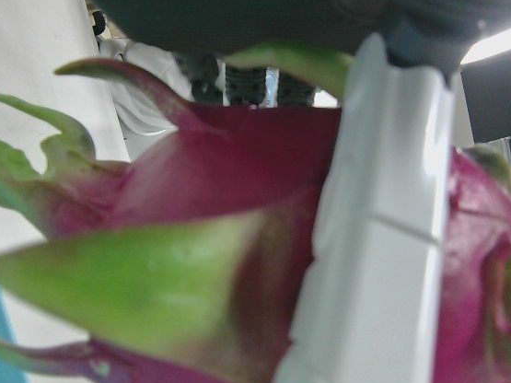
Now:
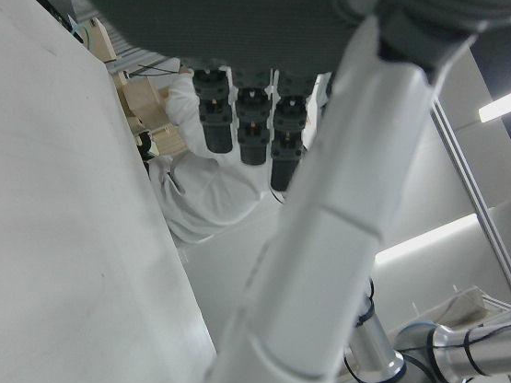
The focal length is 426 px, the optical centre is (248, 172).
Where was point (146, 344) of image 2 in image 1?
hidden
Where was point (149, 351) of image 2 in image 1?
hidden
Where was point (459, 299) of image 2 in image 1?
hidden
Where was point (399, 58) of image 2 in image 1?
on the gripper
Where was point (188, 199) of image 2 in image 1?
hidden
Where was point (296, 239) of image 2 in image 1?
moved
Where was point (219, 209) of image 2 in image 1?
hidden
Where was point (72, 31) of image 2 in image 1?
out of view
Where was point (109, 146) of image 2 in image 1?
out of view
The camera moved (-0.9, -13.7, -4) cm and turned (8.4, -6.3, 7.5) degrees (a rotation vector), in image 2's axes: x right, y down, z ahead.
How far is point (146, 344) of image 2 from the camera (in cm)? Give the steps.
Same point in image 1: hidden, so can't triangulate
Depth: about 79.5 cm
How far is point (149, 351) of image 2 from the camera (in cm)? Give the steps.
Same point in image 1: hidden, so can't triangulate
Depth: about 79.3 cm
